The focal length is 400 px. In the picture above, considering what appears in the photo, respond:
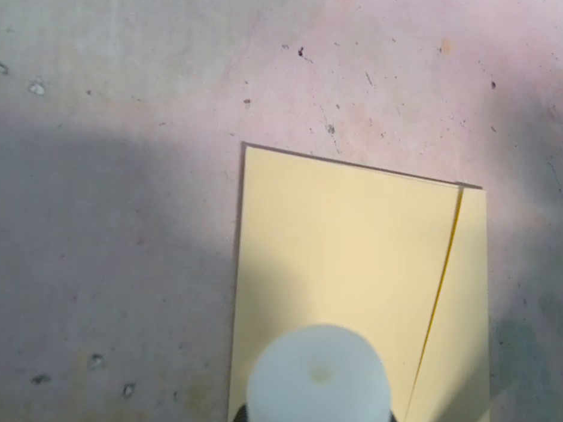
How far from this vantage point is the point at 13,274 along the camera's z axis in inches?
3.89

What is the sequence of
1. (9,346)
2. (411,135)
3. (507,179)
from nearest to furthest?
(9,346) < (411,135) < (507,179)

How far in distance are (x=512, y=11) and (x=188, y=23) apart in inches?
6.58

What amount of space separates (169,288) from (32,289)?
3.1cm

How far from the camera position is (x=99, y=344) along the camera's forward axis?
0.105 meters

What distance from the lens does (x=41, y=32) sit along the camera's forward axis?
0.104m

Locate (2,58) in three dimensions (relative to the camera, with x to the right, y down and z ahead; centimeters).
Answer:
(-6.7, -3.5, 10.0)

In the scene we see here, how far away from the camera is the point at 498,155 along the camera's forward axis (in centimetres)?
17.7

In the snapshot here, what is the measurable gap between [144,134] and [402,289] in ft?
0.329

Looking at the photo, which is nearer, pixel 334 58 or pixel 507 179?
pixel 334 58

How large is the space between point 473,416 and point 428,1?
160 millimetres

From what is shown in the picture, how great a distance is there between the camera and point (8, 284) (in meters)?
0.098

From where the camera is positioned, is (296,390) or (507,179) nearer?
(296,390)

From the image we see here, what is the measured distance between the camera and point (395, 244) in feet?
0.482

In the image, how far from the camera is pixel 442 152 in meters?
0.162

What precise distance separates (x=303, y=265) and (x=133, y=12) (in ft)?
0.281

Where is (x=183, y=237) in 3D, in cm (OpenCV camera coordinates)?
(-2.7, 0.7, 11.5)

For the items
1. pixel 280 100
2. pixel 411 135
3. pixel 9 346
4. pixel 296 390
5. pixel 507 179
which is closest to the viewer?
pixel 296 390

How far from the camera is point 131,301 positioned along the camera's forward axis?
0.109 metres

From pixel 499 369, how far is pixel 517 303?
0.028 meters

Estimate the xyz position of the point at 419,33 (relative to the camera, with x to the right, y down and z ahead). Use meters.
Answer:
(0.058, -0.069, 0.161)

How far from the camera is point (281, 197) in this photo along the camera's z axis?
0.128 m

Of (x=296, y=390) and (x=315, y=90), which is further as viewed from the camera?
(x=315, y=90)
